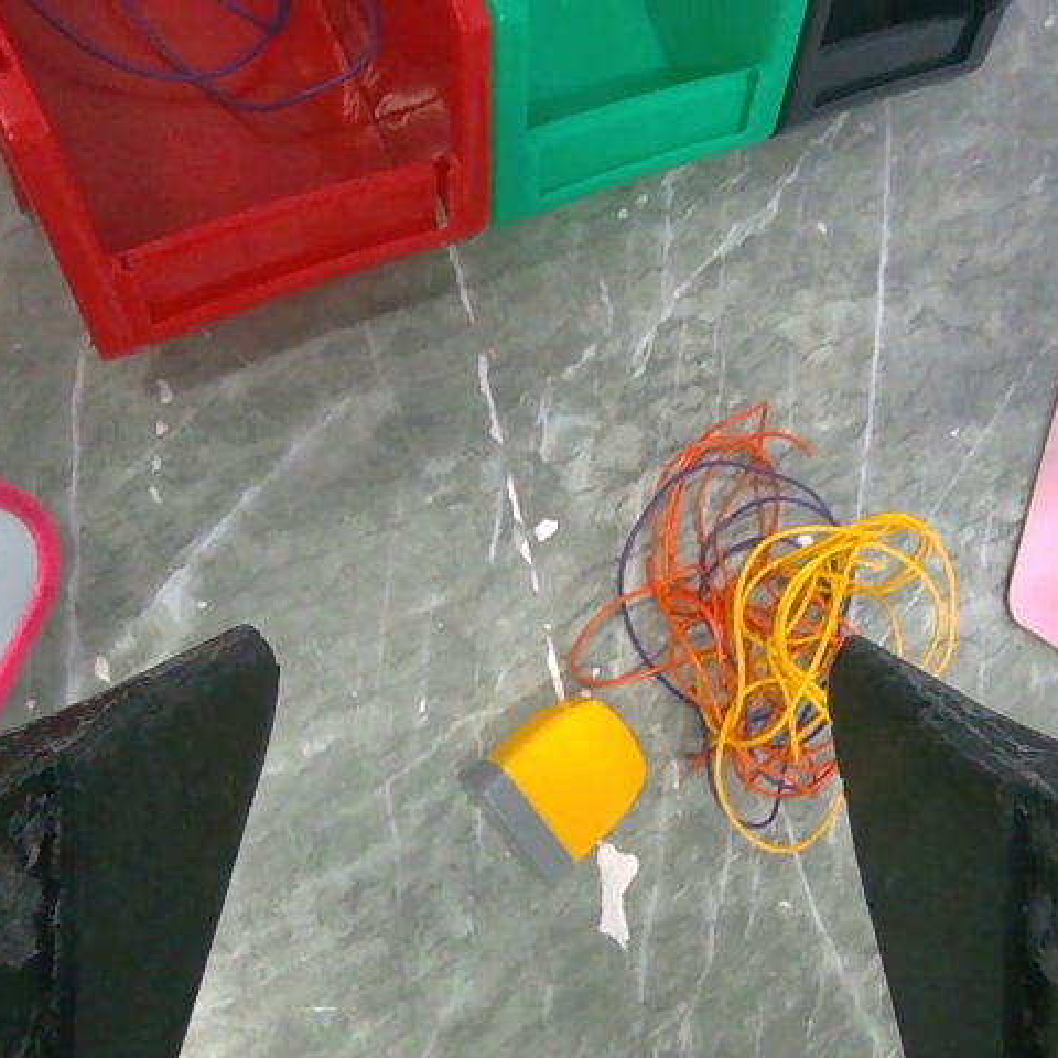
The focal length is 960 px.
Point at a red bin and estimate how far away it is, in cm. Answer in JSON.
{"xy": [228, 148], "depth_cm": 29.1}
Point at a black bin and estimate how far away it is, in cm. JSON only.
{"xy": [882, 45], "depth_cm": 35.6}
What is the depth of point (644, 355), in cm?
35.4
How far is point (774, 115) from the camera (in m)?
0.340
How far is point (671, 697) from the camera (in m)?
0.352
